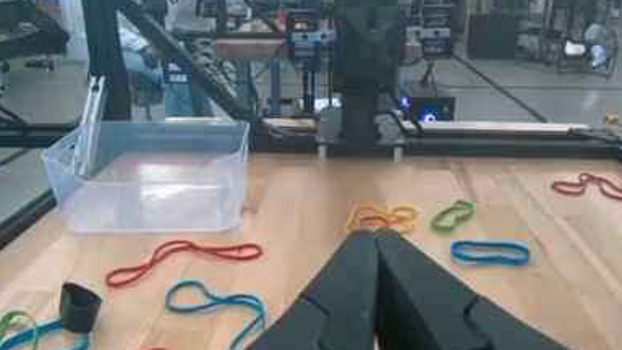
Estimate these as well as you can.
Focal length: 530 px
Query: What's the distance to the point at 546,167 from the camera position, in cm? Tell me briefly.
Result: Maybe 71.0 centimetres.
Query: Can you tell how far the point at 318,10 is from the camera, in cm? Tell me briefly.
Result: About 57.4 centimetres from the camera.
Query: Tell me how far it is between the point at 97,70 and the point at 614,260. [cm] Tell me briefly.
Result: About 67.7 centimetres apart.
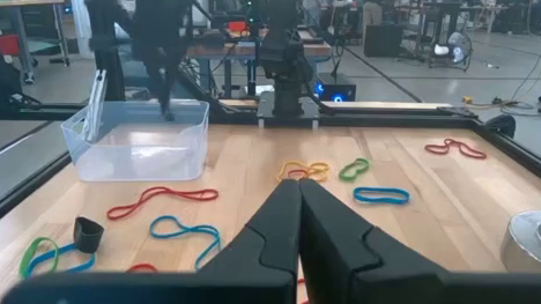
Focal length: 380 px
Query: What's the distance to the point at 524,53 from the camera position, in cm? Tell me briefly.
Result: Maybe 424.3 centimetres.
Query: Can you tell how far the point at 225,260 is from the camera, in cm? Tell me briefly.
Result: About 6.3 centimetres from the camera.
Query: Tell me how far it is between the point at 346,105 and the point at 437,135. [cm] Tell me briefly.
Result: About 20.4 centimetres apart.
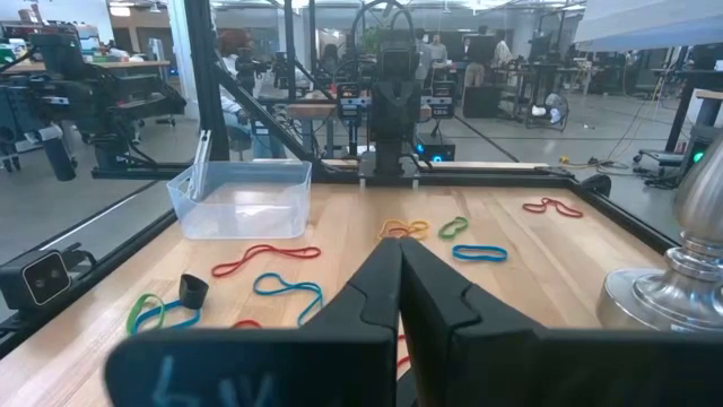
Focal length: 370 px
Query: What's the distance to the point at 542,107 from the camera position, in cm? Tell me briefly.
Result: Maybe 414.8 centimetres.
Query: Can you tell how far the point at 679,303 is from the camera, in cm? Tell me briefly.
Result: About 32.2 centimetres from the camera.
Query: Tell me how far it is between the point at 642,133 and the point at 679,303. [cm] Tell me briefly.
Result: About 440.8 centimetres apart.
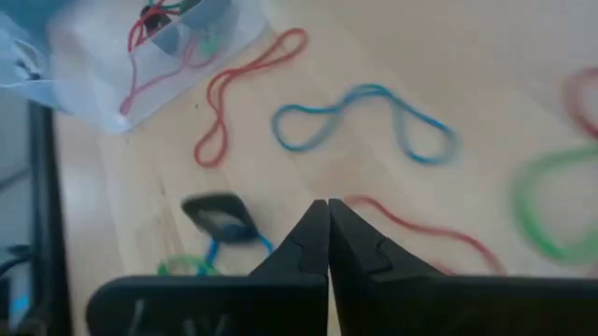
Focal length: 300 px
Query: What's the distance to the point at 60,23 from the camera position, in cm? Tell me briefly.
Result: Maybe 38.6 centimetres.
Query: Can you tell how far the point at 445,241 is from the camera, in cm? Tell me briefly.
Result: About 16.0 centimetres from the camera.
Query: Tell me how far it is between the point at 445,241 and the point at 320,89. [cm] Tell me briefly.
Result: About 13.2 centimetres apart.
